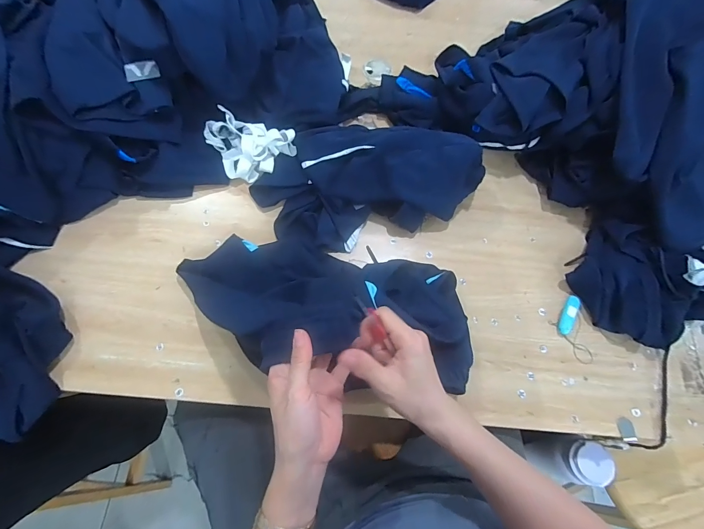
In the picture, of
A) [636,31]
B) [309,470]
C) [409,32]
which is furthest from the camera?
[409,32]

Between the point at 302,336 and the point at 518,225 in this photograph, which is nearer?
the point at 302,336

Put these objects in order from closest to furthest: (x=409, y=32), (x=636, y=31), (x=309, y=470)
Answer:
(x=309, y=470) → (x=636, y=31) → (x=409, y=32)

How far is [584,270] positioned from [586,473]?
1.049 feet

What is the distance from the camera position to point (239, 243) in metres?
0.537

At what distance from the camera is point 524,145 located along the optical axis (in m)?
0.598

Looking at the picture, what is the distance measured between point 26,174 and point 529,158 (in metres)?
0.849

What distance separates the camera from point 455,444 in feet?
0.989

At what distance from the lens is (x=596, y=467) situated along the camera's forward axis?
0.524m

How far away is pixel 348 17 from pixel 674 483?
1.161 metres

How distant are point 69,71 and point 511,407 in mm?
834

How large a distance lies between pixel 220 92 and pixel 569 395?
2.389 ft

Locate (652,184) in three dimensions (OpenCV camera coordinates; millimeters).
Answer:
(445, -118, 493)

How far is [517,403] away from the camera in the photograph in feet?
1.599

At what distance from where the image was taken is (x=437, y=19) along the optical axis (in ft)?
2.548

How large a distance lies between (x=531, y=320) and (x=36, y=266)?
31.33 inches

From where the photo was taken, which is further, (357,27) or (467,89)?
(357,27)

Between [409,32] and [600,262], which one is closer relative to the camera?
[600,262]

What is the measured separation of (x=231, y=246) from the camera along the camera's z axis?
1.736 ft

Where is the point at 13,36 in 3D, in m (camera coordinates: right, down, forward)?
(-0.514, -0.345, 0.506)

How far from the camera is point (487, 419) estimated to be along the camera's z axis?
18.88 inches

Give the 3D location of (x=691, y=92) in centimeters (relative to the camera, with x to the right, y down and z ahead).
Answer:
(47.9, -24.3, 47.0)

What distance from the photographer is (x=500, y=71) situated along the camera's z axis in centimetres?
56.7
